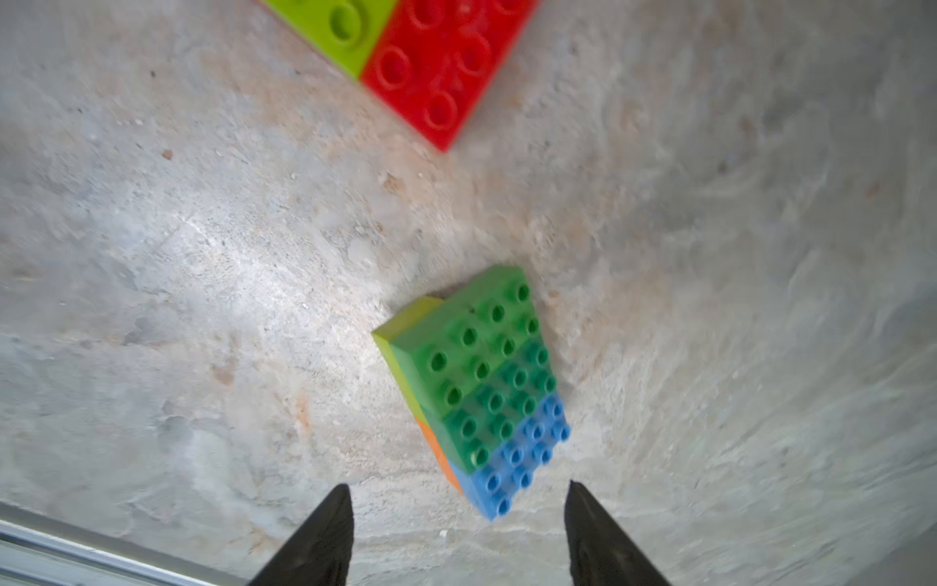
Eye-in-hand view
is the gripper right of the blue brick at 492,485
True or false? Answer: false
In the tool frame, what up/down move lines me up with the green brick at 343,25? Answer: 114 millimeters up
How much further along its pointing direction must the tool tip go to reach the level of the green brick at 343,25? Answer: 56 millimeters
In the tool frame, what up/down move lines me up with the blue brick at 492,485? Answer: 53 millimeters down
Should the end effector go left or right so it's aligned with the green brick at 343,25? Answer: left
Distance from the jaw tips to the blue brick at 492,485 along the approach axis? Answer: 44 millimeters
